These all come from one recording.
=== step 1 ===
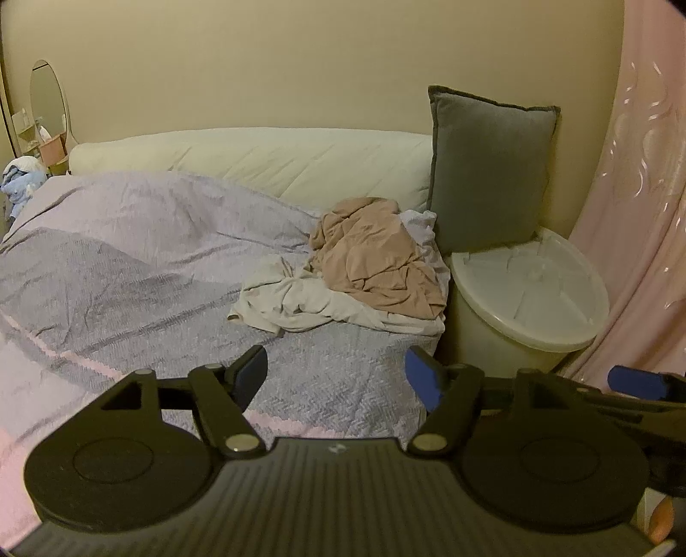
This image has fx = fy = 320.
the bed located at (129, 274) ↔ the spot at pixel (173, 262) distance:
11.7 centimeters.
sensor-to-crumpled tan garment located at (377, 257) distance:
64.6 centimeters.
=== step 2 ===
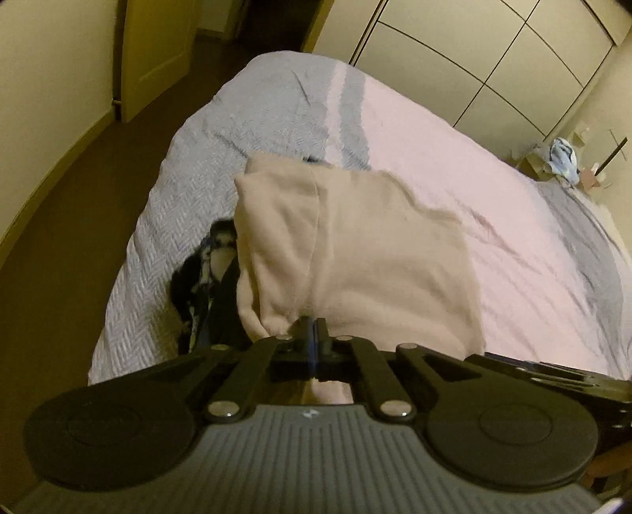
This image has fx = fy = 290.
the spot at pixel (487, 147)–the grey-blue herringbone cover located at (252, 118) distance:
223.2 centimeters.
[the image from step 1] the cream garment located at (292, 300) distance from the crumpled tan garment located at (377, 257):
19.2 centimeters.
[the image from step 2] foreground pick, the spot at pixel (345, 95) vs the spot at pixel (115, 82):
The spot at pixel (345, 95).
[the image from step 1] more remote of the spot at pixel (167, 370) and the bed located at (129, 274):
The bed located at (129, 274).
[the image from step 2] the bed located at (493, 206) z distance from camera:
78.0 centimeters.
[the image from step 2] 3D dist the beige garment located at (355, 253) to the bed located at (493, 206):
80.8 centimeters.
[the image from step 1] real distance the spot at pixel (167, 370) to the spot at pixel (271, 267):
31.3 centimeters.
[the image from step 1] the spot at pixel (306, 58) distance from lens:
73.5 centimeters.
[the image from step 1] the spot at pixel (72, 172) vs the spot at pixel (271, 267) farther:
The spot at pixel (72, 172).
